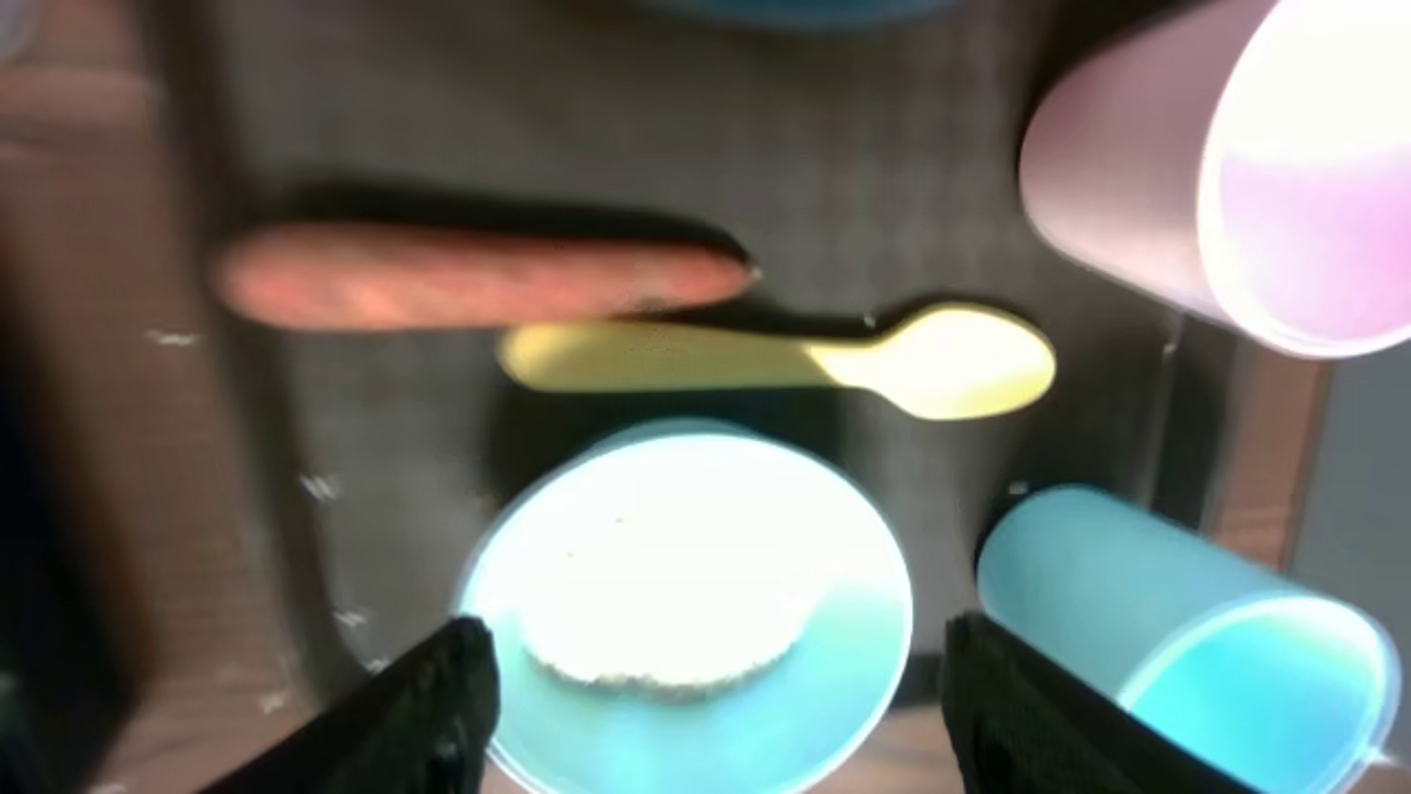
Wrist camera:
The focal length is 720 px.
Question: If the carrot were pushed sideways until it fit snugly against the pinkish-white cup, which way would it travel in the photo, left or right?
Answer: right

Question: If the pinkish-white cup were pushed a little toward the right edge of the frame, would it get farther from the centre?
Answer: yes

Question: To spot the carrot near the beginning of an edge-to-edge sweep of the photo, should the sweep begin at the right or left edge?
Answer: left

